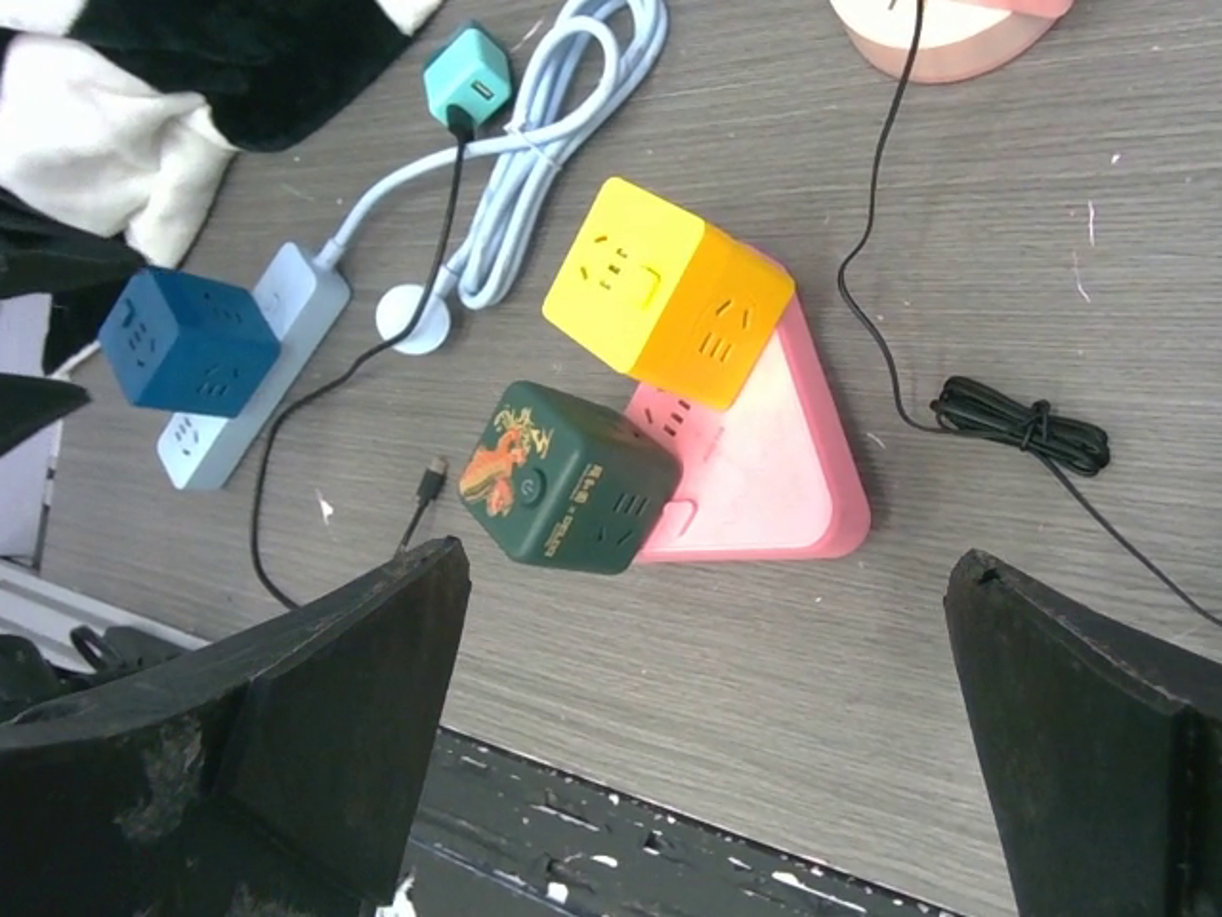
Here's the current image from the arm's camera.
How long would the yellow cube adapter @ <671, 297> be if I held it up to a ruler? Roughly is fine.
Best guess, 3 in.
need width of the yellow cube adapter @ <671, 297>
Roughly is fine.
2 in, roughly.
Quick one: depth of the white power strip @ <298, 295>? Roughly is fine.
Somewhere near 19 in.
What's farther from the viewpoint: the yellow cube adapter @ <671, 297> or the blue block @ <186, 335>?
The more distant is the blue block.
